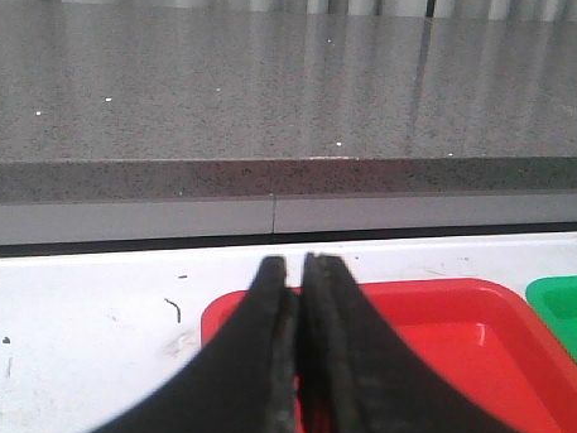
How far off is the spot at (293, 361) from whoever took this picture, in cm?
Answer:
9.5
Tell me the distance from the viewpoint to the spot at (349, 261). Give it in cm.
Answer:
60.9
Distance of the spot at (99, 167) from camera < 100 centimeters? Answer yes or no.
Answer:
Yes.
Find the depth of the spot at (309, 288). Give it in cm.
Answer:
11.1
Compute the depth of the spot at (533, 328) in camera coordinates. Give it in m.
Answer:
0.484
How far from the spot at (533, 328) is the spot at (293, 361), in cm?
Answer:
43.6
